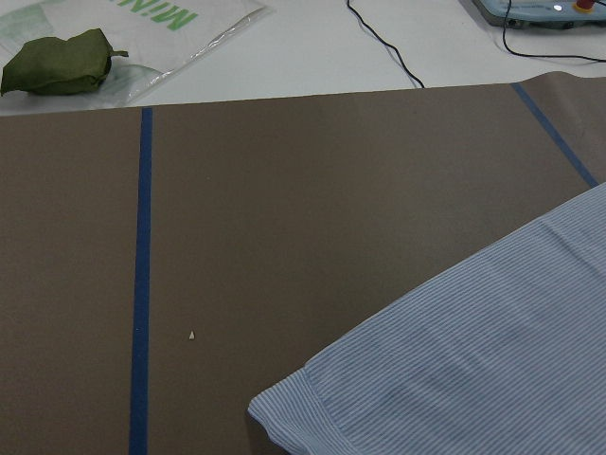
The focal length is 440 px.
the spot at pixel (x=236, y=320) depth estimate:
301 millimetres
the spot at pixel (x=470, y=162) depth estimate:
414 millimetres
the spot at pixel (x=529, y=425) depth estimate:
270 millimetres
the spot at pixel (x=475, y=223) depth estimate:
370 millimetres
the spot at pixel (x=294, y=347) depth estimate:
293 millimetres
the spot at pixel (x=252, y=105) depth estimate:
441 millimetres
